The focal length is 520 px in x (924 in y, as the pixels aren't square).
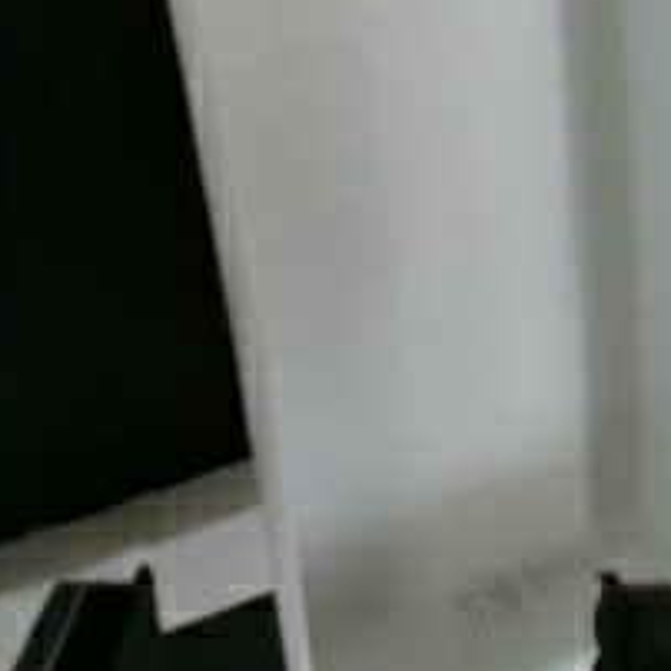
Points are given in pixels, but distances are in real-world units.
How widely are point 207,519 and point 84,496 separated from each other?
5.6 centimetres

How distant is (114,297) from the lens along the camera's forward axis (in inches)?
8.01

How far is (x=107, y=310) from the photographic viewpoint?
0.668ft

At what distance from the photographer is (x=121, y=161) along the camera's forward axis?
197 millimetres

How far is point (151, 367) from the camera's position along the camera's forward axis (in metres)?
0.209

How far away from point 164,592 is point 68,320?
0.228 ft

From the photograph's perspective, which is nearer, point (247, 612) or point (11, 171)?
point (11, 171)

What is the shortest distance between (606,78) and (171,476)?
7.90 inches

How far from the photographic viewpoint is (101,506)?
21.3 cm

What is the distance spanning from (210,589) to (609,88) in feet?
0.637

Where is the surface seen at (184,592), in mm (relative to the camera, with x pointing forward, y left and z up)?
(192, 55, -53)

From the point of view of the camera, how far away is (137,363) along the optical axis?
0.683 feet

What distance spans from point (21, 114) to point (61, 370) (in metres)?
0.054

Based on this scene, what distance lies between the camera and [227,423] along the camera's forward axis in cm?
21.7

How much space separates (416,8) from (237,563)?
0.135 meters

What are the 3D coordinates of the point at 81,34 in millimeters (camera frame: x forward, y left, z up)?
(190, 91, 60)

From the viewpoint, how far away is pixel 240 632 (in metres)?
0.217

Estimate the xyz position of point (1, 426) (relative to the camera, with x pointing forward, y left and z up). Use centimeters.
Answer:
(20.4, 12.8, -2.0)

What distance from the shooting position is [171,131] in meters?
0.198
